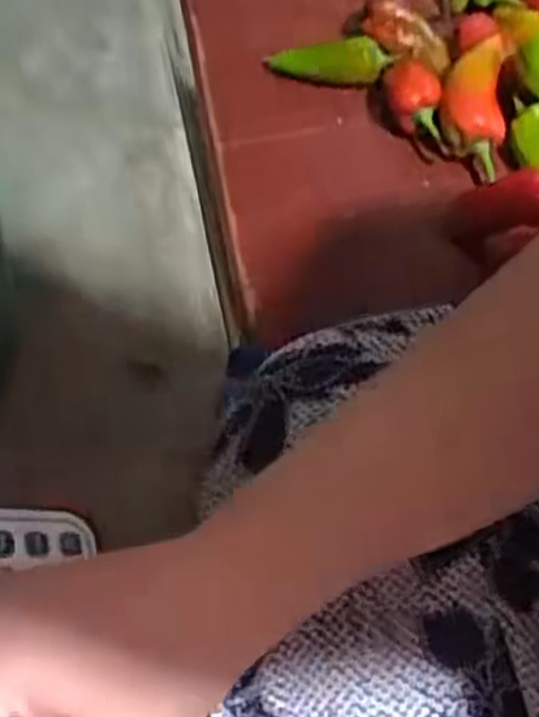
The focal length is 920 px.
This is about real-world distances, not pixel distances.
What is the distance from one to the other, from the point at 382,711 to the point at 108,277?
387mm

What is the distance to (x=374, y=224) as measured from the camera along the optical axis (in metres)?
0.615

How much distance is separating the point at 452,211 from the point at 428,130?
61mm

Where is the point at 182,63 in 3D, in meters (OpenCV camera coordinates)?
(-0.114, -0.401, 1.341)

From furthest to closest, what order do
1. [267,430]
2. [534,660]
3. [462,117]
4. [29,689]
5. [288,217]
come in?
1. [288,217]
2. [462,117]
3. [267,430]
4. [534,660]
5. [29,689]

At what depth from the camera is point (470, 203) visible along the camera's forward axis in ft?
2.003

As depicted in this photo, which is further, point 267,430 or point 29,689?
point 267,430

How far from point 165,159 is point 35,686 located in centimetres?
47.5

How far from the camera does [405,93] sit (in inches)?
24.79

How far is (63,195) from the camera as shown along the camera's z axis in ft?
2.164

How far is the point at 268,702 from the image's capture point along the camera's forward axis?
35.2 centimetres

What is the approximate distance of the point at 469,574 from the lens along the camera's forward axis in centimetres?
35.0

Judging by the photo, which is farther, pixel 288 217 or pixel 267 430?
pixel 288 217

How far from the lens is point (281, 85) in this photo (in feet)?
2.227

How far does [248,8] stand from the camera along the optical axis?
2.531 ft

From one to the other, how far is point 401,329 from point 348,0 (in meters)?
0.457

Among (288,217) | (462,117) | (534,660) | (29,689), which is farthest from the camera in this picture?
(288,217)

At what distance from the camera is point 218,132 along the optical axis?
2.273 feet

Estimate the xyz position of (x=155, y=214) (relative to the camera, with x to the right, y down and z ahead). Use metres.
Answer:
(-0.074, -0.093, 0.635)

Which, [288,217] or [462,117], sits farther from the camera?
[288,217]

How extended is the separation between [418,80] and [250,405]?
31.9 centimetres

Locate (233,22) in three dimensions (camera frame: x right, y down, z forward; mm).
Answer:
(-26, -268, 785)

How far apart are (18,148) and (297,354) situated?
329mm
